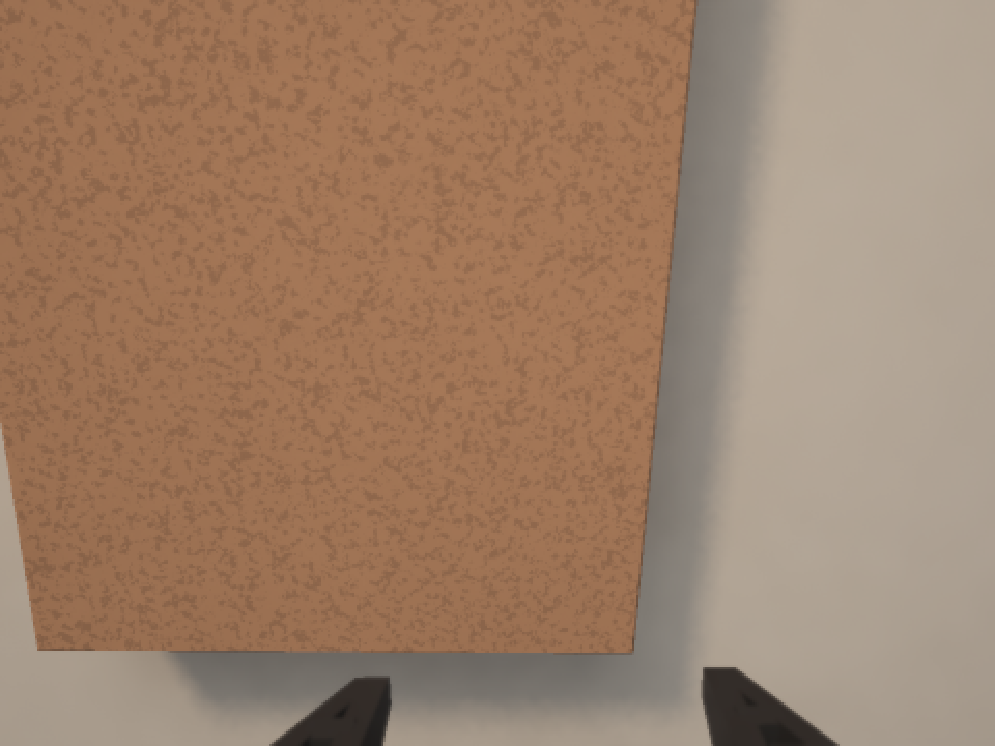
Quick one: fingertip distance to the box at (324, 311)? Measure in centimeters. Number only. 11.4
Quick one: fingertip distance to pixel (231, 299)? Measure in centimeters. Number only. 12.5
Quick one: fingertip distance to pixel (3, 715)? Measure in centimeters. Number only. 24.9
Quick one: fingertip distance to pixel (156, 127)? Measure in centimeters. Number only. 14.5
